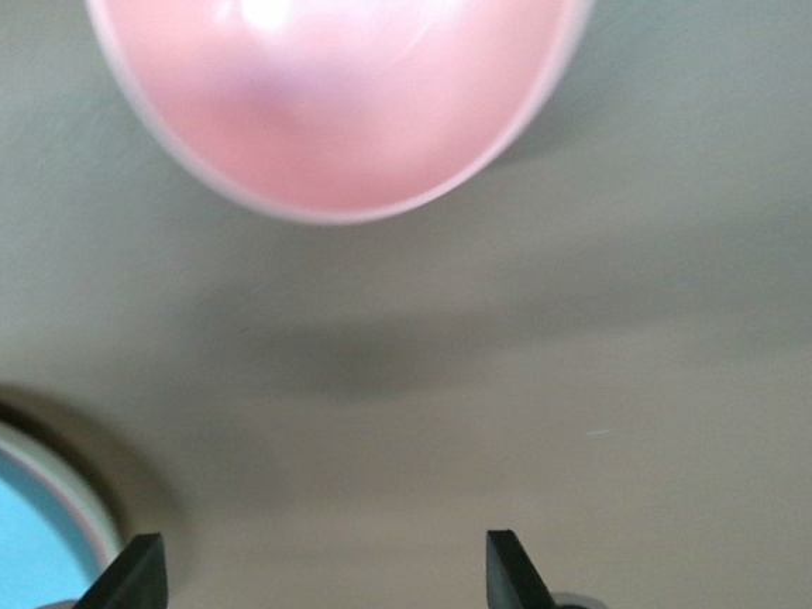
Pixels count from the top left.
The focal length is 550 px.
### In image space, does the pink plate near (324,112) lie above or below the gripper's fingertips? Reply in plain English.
In the 2D image, the pink plate near (324,112) is above the gripper's fingertips.

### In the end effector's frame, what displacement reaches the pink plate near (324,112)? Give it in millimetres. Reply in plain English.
My fingers reach the pink plate near (324,112) once I move 3 mm to the left, 140 mm up and 56 mm forward.

